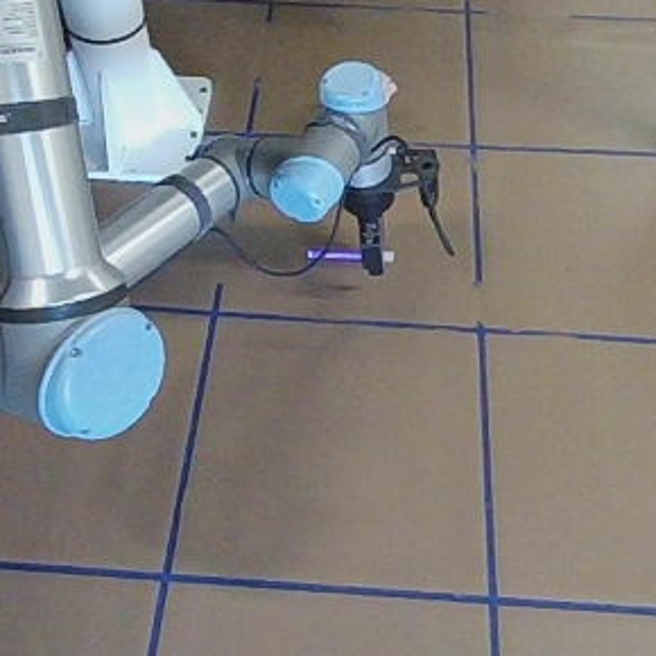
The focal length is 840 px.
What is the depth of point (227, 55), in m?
1.616
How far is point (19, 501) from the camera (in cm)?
108.1
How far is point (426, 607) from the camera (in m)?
1.003
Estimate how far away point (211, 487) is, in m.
1.091
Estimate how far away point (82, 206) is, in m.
0.681
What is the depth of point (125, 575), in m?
1.026
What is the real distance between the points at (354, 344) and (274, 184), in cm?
33.5
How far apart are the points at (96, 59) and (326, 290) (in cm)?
51.4
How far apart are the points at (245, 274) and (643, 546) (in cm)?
68.3
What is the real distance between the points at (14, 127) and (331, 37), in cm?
113.2
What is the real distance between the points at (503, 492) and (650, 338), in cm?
35.1
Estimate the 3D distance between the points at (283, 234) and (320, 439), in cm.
38.1
